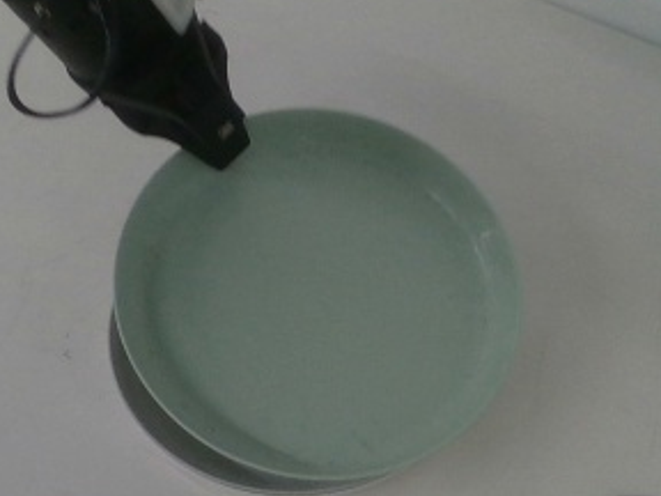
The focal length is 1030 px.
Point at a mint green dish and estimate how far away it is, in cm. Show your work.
Location: (320, 292)
Edge pixels: (143, 384), (490, 210)
Span in the image = √((490 − 143)² + (384 − 210)²) = 388 px
Actual span ≈ 18.5 cm
Distance from the camera = focal length × actual span ÷ span in the image = 1030 × 18.5 ÷ 388 = 49.1 cm
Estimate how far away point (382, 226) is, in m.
0.51
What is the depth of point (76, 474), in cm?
49.9
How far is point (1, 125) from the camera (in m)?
0.64
